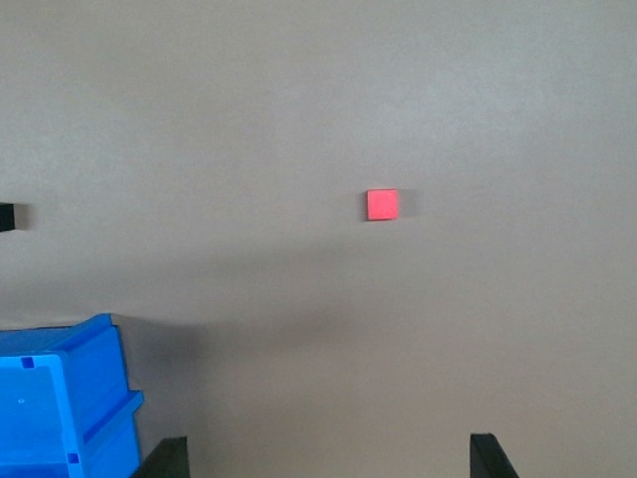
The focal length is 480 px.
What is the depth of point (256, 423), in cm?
67.6
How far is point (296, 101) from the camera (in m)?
0.582
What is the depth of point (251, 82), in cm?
57.9
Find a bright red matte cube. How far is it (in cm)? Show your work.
Pixel: (382, 200)
Endpoints: (367, 205), (398, 205)
Size in pixels = 398 - 367 = 31 px
Physical size ≈ 3.7 cm
Depth = focal length * physical size / size in pixels = 480 * 3.7 / 31 = 57.3 cm
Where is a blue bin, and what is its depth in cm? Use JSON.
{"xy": [69, 456], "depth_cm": 52.6}
